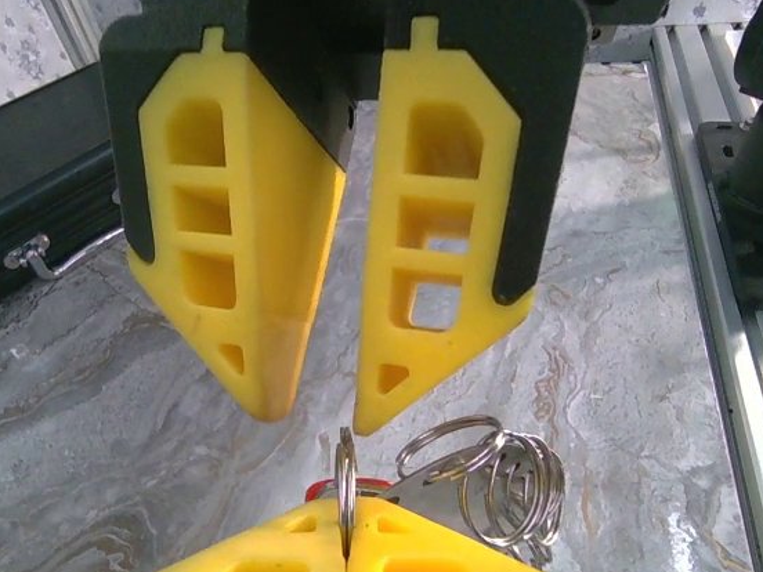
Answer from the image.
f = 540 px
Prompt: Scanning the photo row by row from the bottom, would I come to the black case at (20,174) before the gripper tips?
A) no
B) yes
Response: A

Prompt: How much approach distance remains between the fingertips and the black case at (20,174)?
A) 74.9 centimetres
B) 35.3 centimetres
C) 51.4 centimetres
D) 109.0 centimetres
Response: B

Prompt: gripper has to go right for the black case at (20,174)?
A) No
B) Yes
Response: A

